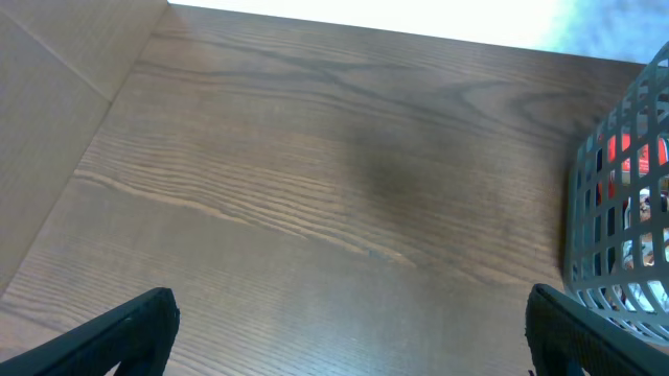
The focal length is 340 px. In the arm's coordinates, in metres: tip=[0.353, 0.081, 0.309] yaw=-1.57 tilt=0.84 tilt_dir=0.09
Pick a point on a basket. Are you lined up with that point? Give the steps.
Basket: at (617, 259)
Where the gripper would land, going straight down: (360, 321)
Error right in the image ≈ 0.206 m
Error up in the image ≈ 0.046 m
Image right, in the arm's axes = (cos(yaw), sin(yaw)) = (cos(-1.57), sin(-1.57)) = (0.001, -1.000)
Image up, in the arm's axes = (-sin(yaw), cos(yaw)) = (1.000, 0.001)
Move = error right * image right + error up * image up = 0.206 * (0.001, -1.000) + 0.046 * (1.000, 0.001) = (0.046, -0.206) m
New position = tip + move = (0.353, 0.081) + (0.046, -0.206) = (0.399, -0.125) m
Distance to move = sqrt(0.046^2 + (-0.206)^2) = 0.211 m
Lined up (within 0.02 m)? 0.211 >= 0.02, so no
